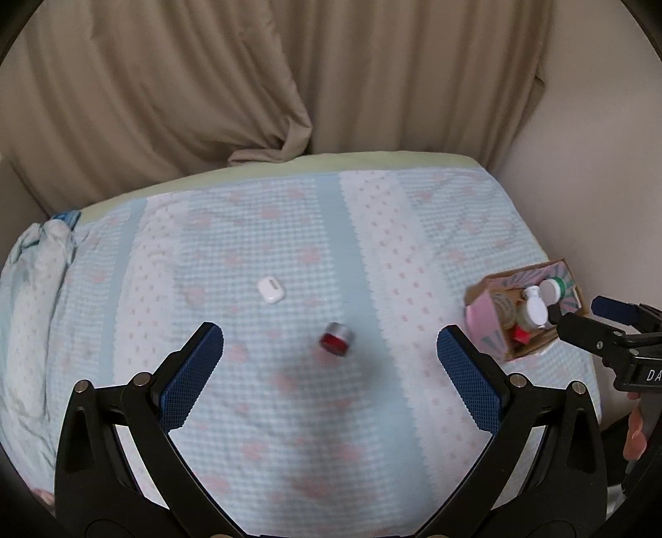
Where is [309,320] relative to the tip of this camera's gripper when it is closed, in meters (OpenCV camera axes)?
(-0.038, 0.083, 0.332)

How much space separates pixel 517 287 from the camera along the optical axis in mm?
489

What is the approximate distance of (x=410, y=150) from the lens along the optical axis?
0.867 metres

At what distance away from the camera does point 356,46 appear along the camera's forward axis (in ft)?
1.652

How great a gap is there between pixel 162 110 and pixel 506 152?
1.237m

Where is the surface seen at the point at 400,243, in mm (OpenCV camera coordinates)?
(162, -32, 566)

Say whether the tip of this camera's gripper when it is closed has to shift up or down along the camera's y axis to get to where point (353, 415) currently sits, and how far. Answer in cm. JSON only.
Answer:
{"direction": "down", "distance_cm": 23.0}

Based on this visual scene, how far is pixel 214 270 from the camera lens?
20.03 inches

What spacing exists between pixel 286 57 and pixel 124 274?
0.686 m

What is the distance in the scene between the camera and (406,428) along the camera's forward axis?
347mm

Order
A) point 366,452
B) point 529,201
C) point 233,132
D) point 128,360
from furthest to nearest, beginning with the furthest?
point 529,201 > point 233,132 > point 128,360 > point 366,452

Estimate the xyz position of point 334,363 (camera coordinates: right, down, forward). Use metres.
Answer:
(0.008, 0.187, 0.417)

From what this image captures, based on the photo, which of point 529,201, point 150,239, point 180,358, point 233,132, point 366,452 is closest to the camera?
point 180,358

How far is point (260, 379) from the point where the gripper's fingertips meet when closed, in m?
0.339

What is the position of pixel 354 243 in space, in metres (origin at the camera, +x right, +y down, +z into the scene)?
(0.055, -0.030, 0.562)

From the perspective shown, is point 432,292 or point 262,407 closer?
point 262,407

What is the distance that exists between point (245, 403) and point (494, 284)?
528 mm

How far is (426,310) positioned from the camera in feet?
1.569

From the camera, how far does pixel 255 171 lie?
70.0cm

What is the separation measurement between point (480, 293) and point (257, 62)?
72.4 centimetres

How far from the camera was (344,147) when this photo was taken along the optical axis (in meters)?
0.808

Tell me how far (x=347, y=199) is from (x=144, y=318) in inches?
22.15

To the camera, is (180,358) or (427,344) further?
(427,344)

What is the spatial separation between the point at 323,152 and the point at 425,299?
57.1 centimetres

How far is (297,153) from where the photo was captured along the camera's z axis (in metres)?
0.732

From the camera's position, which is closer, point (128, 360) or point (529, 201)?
point (128, 360)

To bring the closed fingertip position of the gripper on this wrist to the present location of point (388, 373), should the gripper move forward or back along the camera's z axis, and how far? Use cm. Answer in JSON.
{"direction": "forward", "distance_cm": 27.8}
